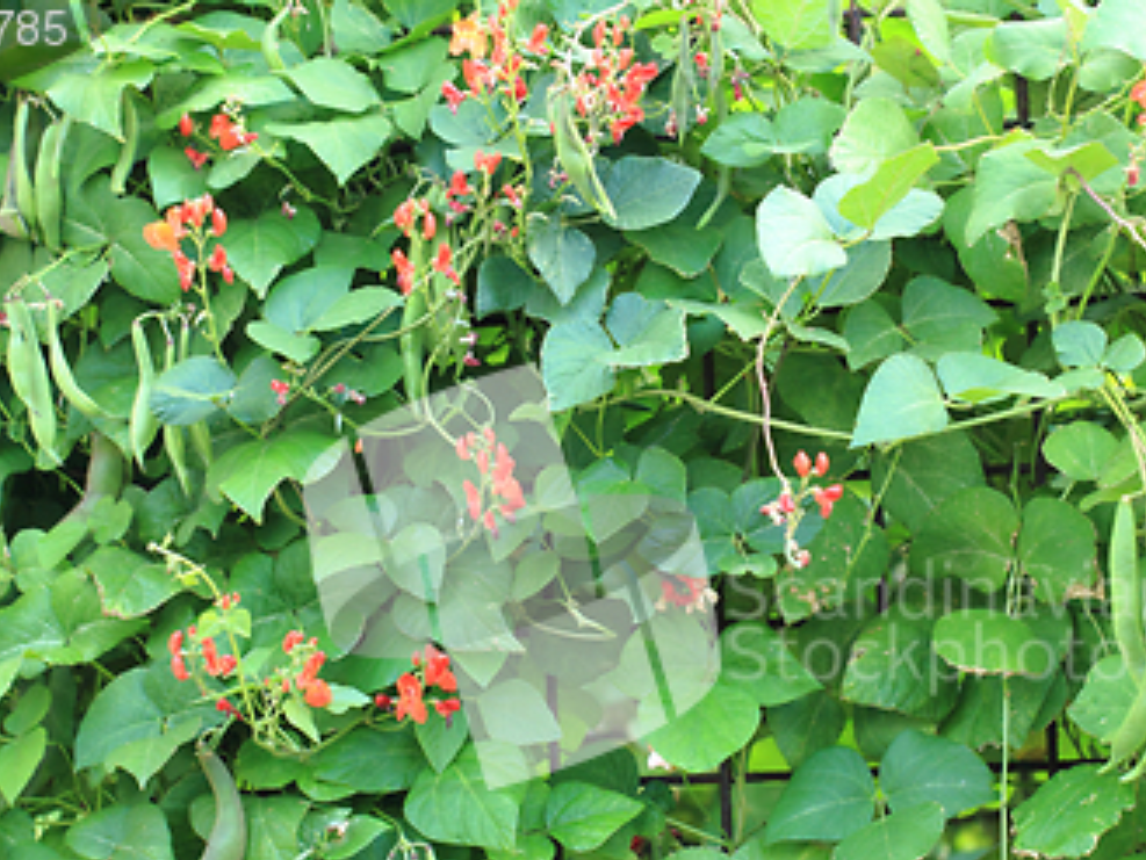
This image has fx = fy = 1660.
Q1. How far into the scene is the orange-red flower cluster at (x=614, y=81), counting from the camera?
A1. 129 cm.

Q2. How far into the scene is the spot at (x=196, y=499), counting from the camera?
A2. 139 cm.

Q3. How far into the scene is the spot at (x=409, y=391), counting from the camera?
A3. 133 cm.

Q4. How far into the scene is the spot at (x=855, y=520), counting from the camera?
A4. 137 cm.

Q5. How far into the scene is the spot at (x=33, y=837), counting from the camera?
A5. 136 cm.

